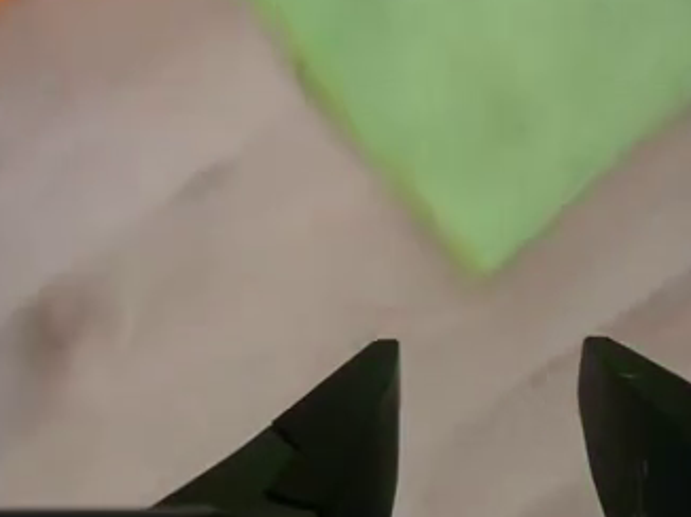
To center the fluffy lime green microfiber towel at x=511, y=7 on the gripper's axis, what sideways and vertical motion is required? Right 25 millimetres and up 55 millimetres.
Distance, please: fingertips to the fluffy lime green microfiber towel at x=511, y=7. 187 millimetres.
